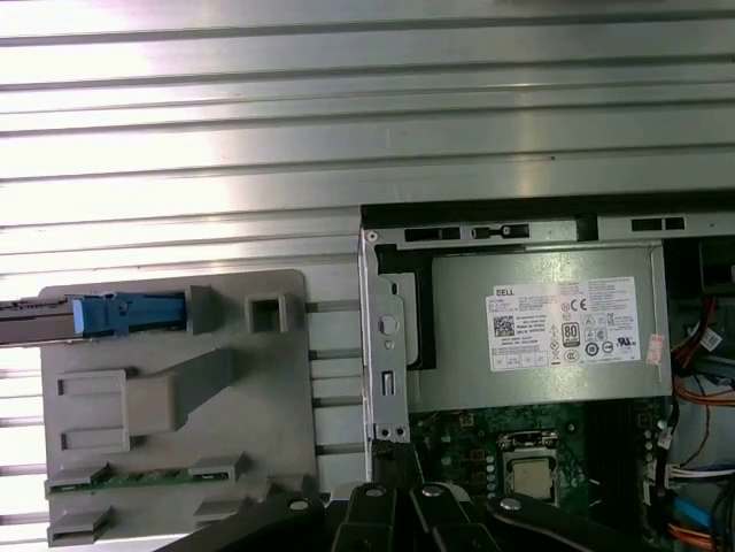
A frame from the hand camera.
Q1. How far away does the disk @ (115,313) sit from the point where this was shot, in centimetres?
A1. The disk @ (115,313) appears at a camera distance of 24.0 centimetres.

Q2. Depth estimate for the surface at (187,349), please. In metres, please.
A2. The estimated depth of the surface at (187,349) from the camera is 0.370 metres.

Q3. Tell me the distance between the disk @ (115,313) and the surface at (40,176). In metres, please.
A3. The estimated distance from the surface at (40,176) to the disk @ (115,313) is 0.225 metres.

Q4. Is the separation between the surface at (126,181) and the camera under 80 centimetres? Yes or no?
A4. yes

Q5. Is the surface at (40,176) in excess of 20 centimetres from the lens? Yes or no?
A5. yes

